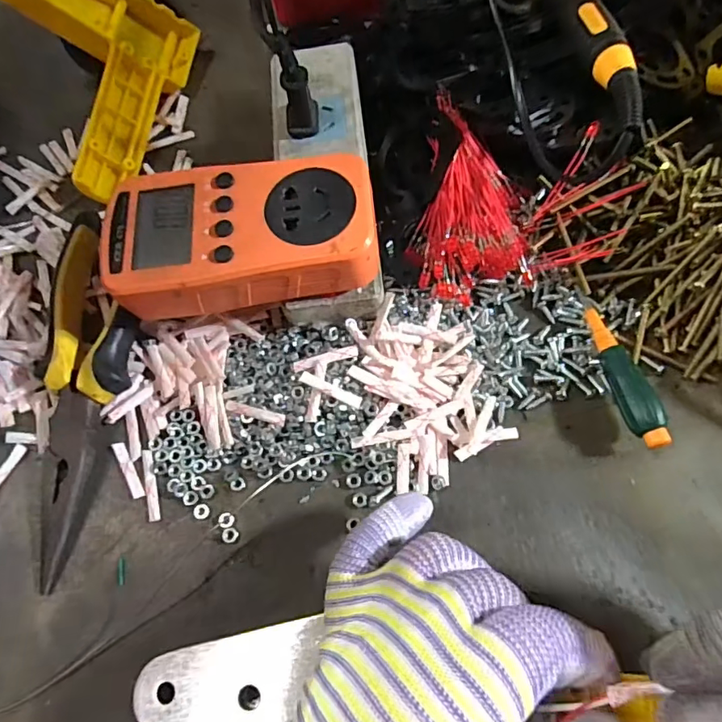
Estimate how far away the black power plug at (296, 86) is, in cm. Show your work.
Opposite edges: (283, 34), (299, 139)
Actual size ≈ 5.7 cm
Apparent size = √((299 - 283)² + (139 - 34)²) = 106 px
Focal length ≈ 510 px
Distance from the camera = focal length × actual size / apparent size = 510 × 5.7 / 106 = 27.4 cm
